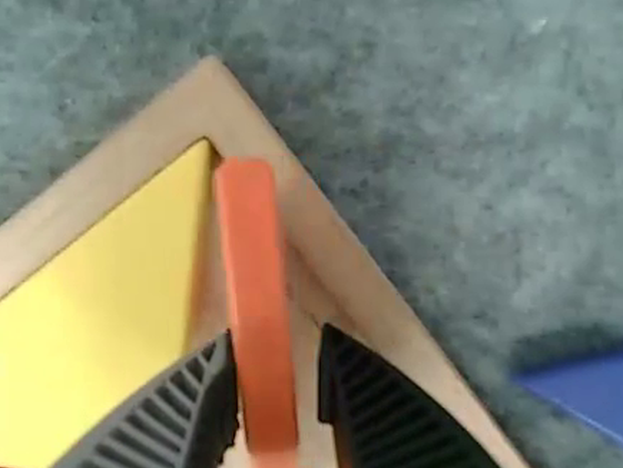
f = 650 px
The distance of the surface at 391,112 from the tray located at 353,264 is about 2.7 cm.
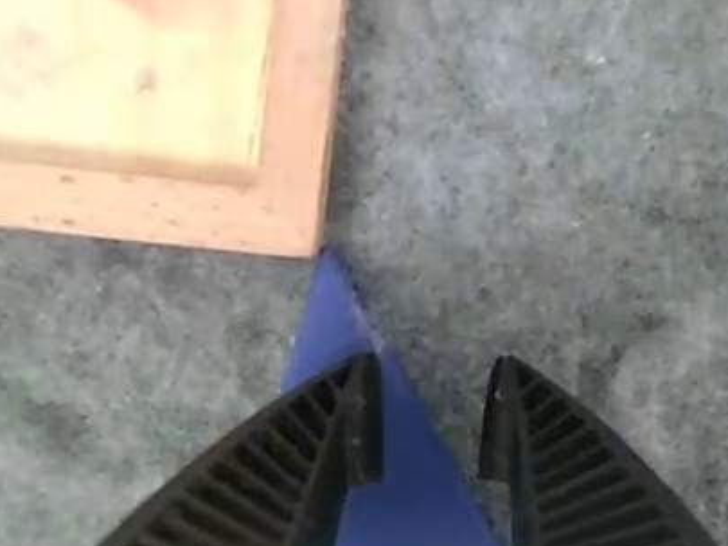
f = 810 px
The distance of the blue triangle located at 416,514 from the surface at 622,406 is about 3.9 cm.
